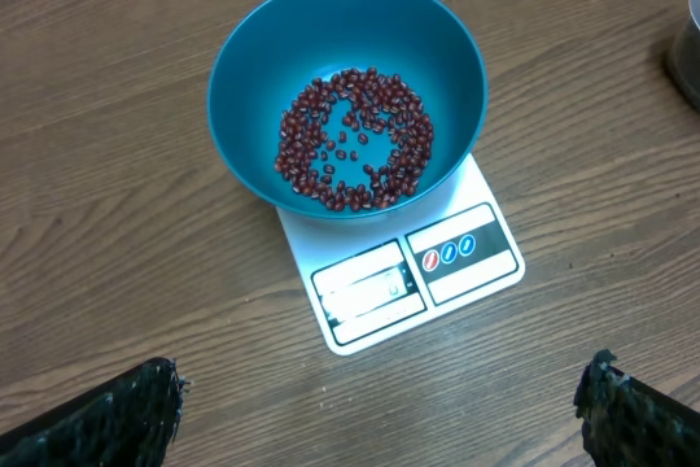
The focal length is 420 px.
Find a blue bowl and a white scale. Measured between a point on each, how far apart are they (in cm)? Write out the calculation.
Blue bowl: pixel (301, 39), depth ≈ 29.7 cm
White scale: pixel (397, 267), depth ≈ 30.2 cm
Offset across the image ≈ 17.6 cm
Depth offset = 30.2 - 29.7 = 0.5 cm
Total distance = √(offset across the image² + depth offset²) = √(17.6² + 0.5²) = 17.6 cm
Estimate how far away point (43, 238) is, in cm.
33.7
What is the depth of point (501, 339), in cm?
30.3
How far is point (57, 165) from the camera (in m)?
0.357
